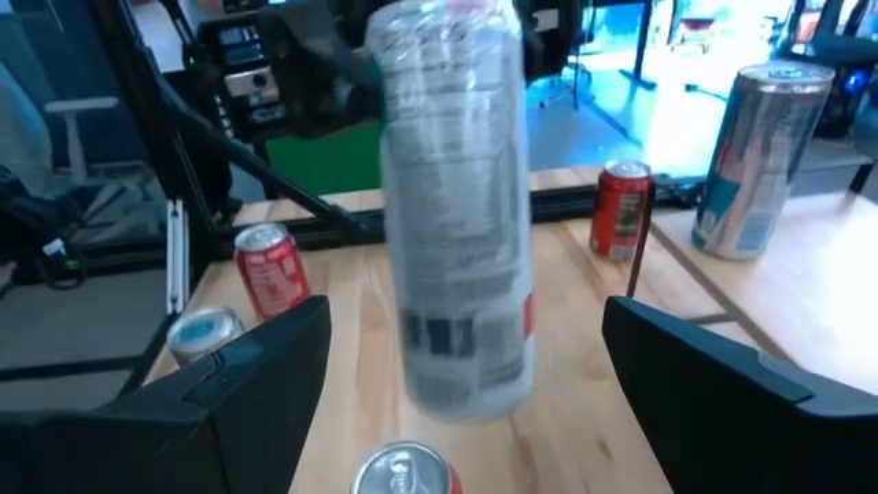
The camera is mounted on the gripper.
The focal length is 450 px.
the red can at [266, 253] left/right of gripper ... left
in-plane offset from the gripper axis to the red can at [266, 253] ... 186 millimetres left and 115 millimetres down
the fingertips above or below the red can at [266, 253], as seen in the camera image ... below
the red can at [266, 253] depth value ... 459 millimetres
